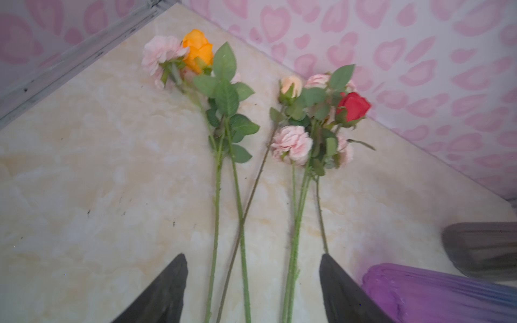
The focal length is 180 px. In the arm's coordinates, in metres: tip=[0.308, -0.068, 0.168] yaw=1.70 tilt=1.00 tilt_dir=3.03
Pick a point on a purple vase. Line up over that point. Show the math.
Purple vase: pixel (417, 295)
Spot straight below the gripper: (205, 266)
Error right in the picture ~ 0.244 m
Error up in the picture ~ -0.031 m
Picture right, in the arm's axes = (cos(yaw), sin(yaw)) = (cos(1.70), sin(1.70)) = (-0.129, 0.992)
Picture up, in the arm's axes = (-sin(yaw), cos(yaw)) = (-0.992, -0.129)
Move = error right * picture right + error up * picture up = 0.244 * (-0.129, 0.992) + (-0.031) * (-0.992, -0.129) = (-0.001, 0.246) m
New position = tip + move = (0.308, -0.068) + (-0.001, 0.246) = (0.307, 0.178) m
Length of the move = sqrt((-0.001)**2 + 0.246**2) = 0.246 m
Lined up already (within 0.02 m)? 0.246 >= 0.02, so no
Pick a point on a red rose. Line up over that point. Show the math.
Red rose: pixel (356, 104)
Spot straight below the gripper: (205, 266)
Error right in the picture ~ 0.228 m
Error up in the picture ~ 0.238 m
Picture right, in the arm's axes = (cos(yaw), sin(yaw)) = (cos(1.70), sin(1.70)) = (-0.129, 0.992)
Picture up, in the arm's axes = (-sin(yaw), cos(yaw)) = (-0.992, -0.129)
Move = error right * picture right + error up * picture up = 0.228 * (-0.129, 0.992) + 0.238 * (-0.992, -0.129) = (-0.266, 0.195) m
New position = tip + move = (0.308, -0.068) + (-0.266, 0.195) = (0.042, 0.127) m
Length of the move = sqrt((-0.266)**2 + 0.195**2) = 0.330 m
Lined up already (within 0.02 m)? 0.330 >= 0.02, so no
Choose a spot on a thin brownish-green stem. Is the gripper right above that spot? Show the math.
Thin brownish-green stem: pixel (320, 214)
Spot straight below the gripper: (205, 266)
Error right in the picture ~ 0.186 m
Error up in the picture ~ 0.072 m
Picture right, in the arm's axes = (cos(yaw), sin(yaw)) = (cos(1.70), sin(1.70)) = (-0.129, 0.992)
Picture up, in the arm's axes = (-sin(yaw), cos(yaw)) = (-0.992, -0.129)
Move = error right * picture right + error up * picture up = 0.186 * (-0.129, 0.992) + 0.072 * (-0.992, -0.129) = (-0.095, 0.175) m
New position = tip + move = (0.308, -0.068) + (-0.095, 0.175) = (0.213, 0.107) m
Length of the move = sqrt((-0.095)**2 + 0.175**2) = 0.199 m
Lined up (within 0.02 m)? 0.199 >= 0.02, so no
